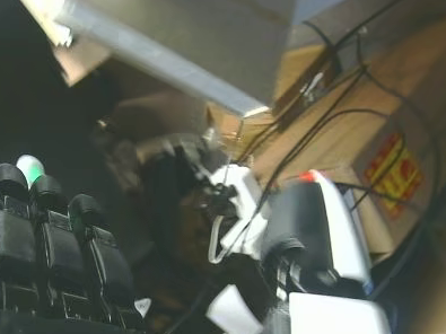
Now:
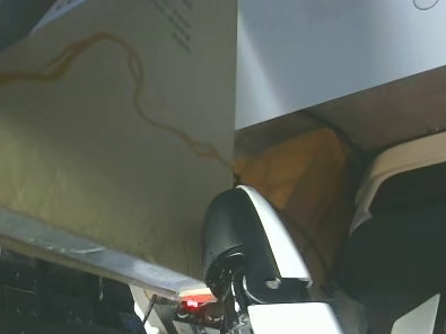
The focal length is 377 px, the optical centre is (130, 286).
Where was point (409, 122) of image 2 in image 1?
out of view
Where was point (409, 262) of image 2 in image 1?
out of view
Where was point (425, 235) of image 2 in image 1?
out of view
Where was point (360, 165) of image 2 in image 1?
out of view
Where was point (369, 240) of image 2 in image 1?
out of view
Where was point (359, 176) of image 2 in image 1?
out of view
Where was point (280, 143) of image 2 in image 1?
[422, 31]
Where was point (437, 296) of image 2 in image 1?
out of view
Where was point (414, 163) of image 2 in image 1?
out of view
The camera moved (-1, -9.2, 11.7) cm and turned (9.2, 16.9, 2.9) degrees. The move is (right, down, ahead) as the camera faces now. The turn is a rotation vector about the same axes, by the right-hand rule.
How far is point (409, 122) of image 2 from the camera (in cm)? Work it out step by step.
Match in image 1: out of view, so can't triangulate
Depth by eye ~ 63.6 cm
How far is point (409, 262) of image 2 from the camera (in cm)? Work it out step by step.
Match in image 1: out of view, so can't triangulate
Depth by eye ~ 60.4 cm
